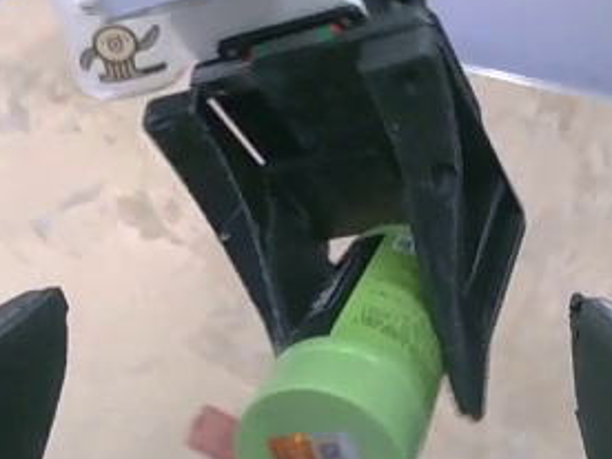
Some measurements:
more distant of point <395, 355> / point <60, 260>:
point <60, 260>
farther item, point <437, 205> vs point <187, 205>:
point <187, 205>
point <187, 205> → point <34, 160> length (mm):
141
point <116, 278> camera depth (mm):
616
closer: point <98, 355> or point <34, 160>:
point <98, 355>
